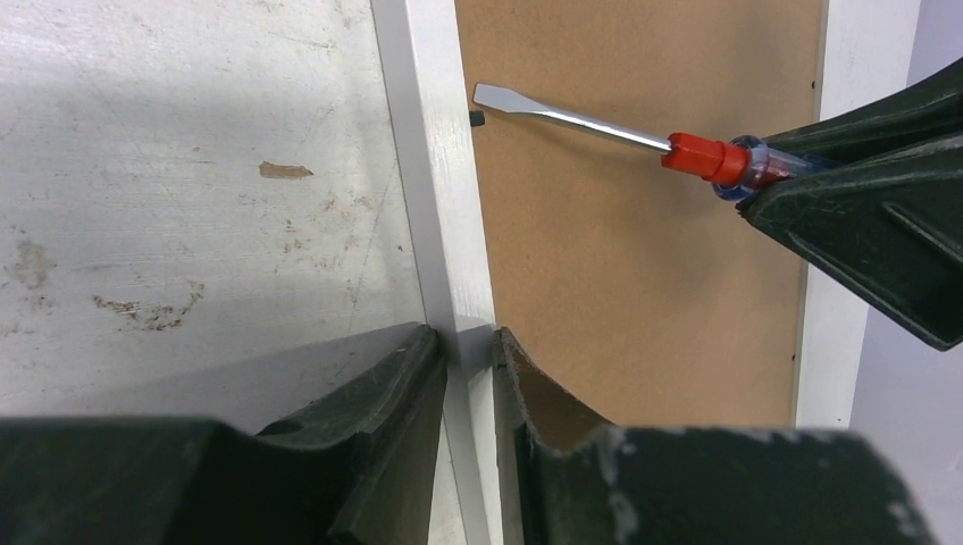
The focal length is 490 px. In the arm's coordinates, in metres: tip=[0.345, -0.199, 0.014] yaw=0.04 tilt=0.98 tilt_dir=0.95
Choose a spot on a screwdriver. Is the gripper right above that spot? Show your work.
Screwdriver: at (740, 165)
Where the gripper would land: (461, 334)
Gap right in the image ≈ 0.077 m
Gap up in the image ≈ 0.052 m
Image right, in the arm's axes = (cos(yaw), sin(yaw)) = (cos(0.04), sin(0.04)) = (0.999, 0.040)
Image up, in the arm's axes = (-sin(yaw), cos(yaw)) = (-0.040, 0.999)
Move = gap right × image right + gap up × image up = 0.077 × (0.999, 0.040) + 0.052 × (-0.040, 0.999) = (0.075, 0.055) m
New position = tip + move = (0.345, -0.199) + (0.075, 0.055) = (0.420, -0.144) m
Distance to move = √(0.075² + 0.055²) = 0.093 m
Lined up (within 0.02 m)? 0.093 ≥ 0.02, so no
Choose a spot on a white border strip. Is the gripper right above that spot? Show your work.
White border strip: at (416, 25)
Where the gripper would land: (461, 334)
Gap right in the image ≈ -0.016 m
Gap up in the image ≈ 0.084 m
Image right, in the arm's axes = (cos(yaw), sin(yaw)) = (cos(0.04), sin(0.04)) = (0.999, 0.040)
Image up, in the arm's axes = (-sin(yaw), cos(yaw)) = (-0.040, 0.999)
Move = gap right × image right + gap up × image up = -0.016 × (0.999, 0.040) + 0.084 × (-0.040, 0.999) = (-0.019, 0.083) m
New position = tip + move = (0.345, -0.199) + (-0.019, 0.083) = (0.326, -0.116) m
Distance to move = √((-0.019)² + 0.083²) = 0.085 m
Lined up (within 0.02 m)? 0.085 ≥ 0.02, so no
